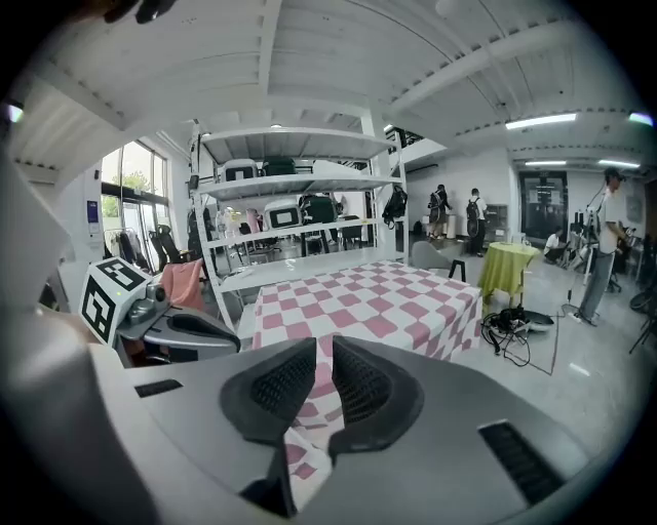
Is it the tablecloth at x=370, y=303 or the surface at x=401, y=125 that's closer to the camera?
tablecloth at x=370, y=303

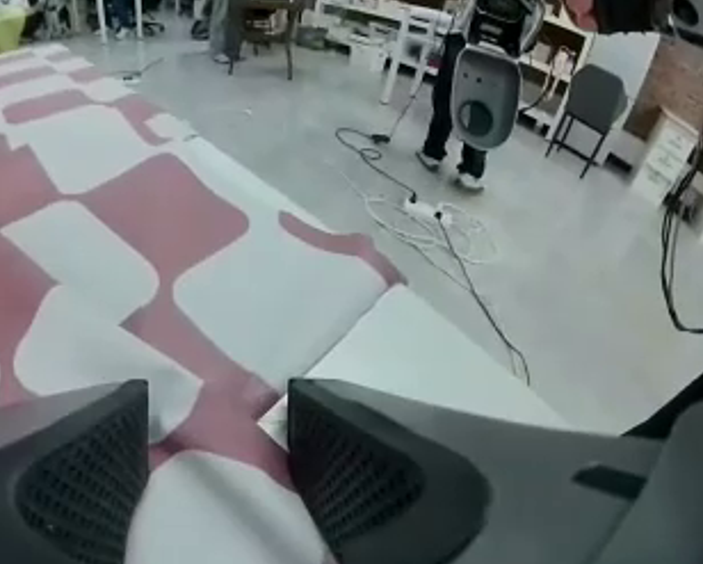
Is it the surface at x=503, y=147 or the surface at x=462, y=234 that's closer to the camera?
surface at x=462, y=234

